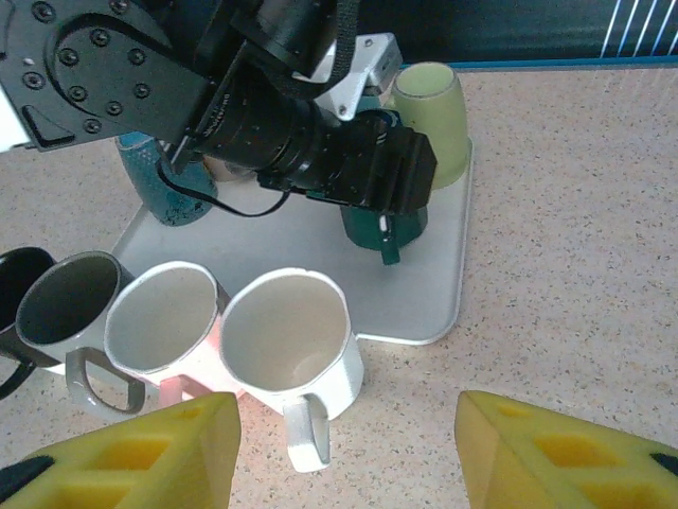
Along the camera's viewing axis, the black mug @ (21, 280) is 375 mm out.
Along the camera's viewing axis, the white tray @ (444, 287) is 368 mm out.
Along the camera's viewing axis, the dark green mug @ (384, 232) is 347 mm out.
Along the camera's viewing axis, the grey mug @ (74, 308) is 334 mm out.
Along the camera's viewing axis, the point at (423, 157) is 307 mm out.
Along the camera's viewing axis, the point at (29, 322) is 298 mm out.
